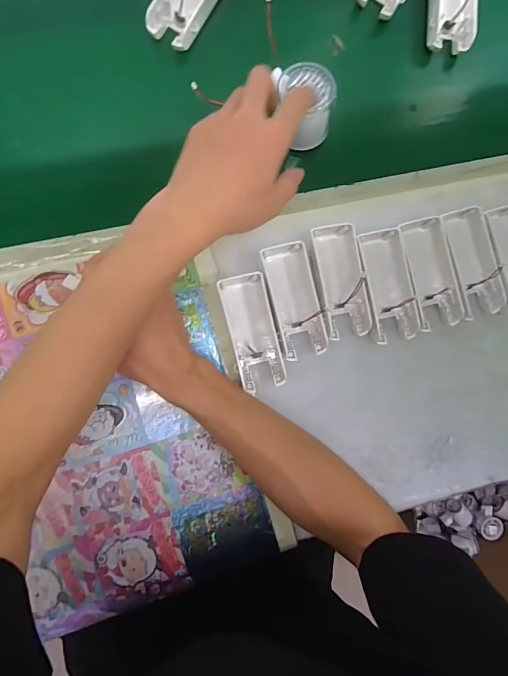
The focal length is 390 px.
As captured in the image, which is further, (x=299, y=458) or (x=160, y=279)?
(x=299, y=458)

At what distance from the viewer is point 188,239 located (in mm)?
263

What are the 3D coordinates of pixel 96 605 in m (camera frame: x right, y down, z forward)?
(-0.148, 0.253, 0.365)

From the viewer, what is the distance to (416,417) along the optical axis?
15.88 inches

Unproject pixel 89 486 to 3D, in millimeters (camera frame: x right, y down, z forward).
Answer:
(-154, 140, 364)

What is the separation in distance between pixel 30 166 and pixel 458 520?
3.740ft

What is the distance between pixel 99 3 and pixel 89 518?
0.524 metres

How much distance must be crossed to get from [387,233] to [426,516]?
0.919 meters

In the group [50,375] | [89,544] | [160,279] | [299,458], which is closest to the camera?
[50,375]

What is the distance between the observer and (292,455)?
331mm

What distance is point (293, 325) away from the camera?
385mm

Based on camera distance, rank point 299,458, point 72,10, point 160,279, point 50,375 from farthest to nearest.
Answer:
point 72,10 → point 299,458 → point 160,279 → point 50,375

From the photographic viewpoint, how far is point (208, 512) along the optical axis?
14.79 inches

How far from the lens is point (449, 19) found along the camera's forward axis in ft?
1.395

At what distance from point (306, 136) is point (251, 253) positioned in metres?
0.133

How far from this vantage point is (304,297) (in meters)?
0.390

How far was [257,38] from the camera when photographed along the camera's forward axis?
1.405ft

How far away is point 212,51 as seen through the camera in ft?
1.385

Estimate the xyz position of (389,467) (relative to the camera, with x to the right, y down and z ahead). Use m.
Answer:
(0.139, 0.134, 0.398)

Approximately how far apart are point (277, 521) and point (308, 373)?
151mm

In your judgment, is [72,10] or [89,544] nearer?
[89,544]

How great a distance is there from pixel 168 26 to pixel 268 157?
249 mm

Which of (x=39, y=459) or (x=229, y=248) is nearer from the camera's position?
(x=39, y=459)
